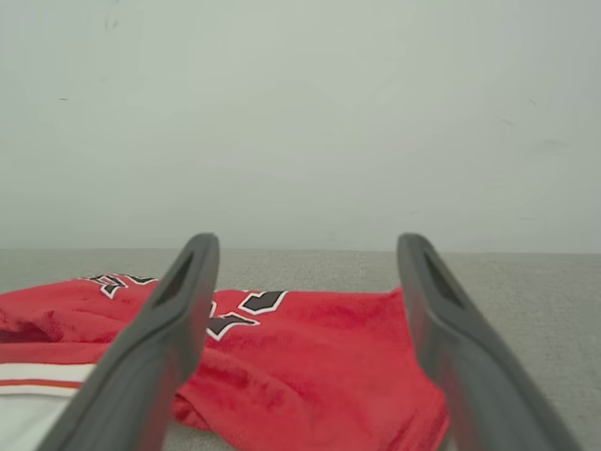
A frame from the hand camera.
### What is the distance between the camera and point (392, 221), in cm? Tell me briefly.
Along the camera's viewing axis, point (392, 221) is 62.3 centimeters out.

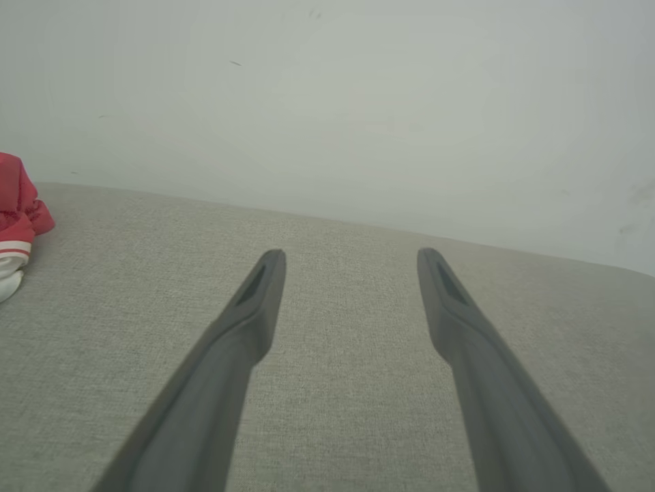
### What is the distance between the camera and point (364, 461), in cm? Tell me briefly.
Along the camera's viewing axis, point (364, 461) is 20.7 centimeters out.

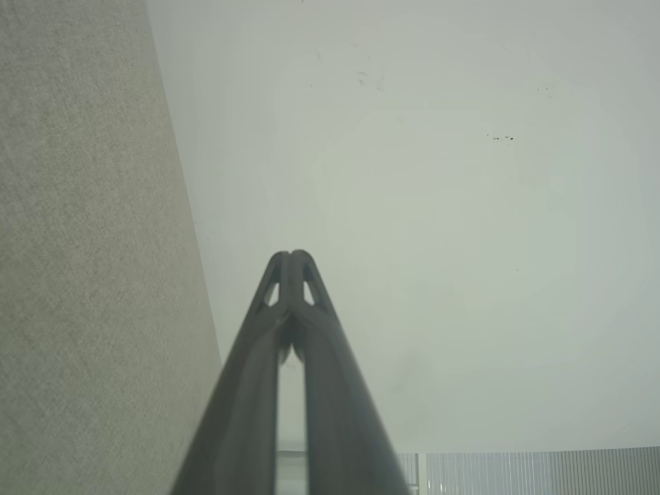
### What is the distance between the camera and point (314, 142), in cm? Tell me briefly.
Along the camera's viewing axis, point (314, 142) is 52.7 centimeters out.

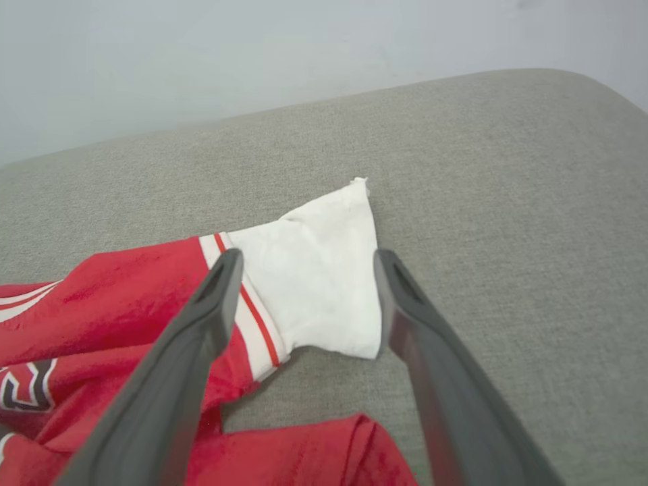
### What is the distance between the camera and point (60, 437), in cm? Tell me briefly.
Along the camera's viewing axis, point (60, 437) is 13.8 centimeters out.

